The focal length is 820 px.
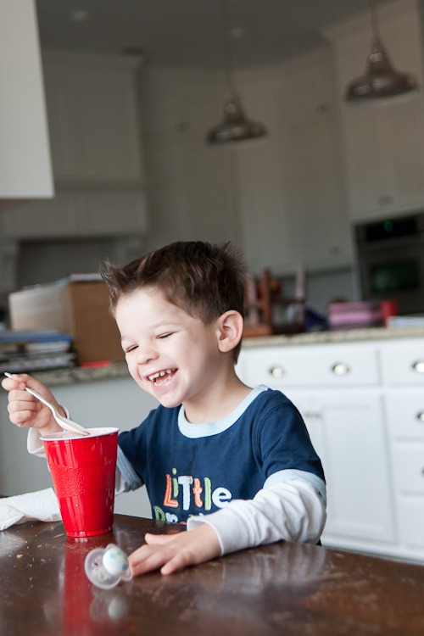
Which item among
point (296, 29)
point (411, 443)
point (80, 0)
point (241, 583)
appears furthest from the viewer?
point (296, 29)

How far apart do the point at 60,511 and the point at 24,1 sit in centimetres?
143

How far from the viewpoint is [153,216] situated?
5824 mm

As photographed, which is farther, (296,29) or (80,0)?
(296,29)

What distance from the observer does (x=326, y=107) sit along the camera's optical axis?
594 cm

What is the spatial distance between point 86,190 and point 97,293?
341 centimetres

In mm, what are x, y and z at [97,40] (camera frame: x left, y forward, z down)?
(727, 5199, -1769)

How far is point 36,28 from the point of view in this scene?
1.93m

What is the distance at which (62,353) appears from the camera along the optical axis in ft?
6.63

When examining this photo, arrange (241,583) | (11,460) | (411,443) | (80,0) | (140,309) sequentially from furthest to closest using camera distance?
(80,0) > (411,443) > (11,460) > (140,309) > (241,583)

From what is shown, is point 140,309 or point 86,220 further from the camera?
point 86,220

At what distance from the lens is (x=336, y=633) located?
1.60 feet

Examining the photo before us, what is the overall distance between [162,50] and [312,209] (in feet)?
5.20

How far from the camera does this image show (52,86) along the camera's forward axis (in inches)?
206

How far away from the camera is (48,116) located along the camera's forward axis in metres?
5.20

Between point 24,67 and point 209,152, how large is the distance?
4317 millimetres

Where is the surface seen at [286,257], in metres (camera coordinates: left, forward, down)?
(-0.57, 6.29, -0.47)

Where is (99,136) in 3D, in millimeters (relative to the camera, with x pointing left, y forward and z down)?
(747, 5426, -1204)

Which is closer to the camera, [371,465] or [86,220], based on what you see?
[371,465]

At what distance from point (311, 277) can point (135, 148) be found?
1.73m

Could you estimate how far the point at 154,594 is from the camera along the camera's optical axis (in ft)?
1.96

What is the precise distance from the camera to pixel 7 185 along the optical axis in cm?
191

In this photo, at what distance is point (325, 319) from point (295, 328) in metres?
0.37
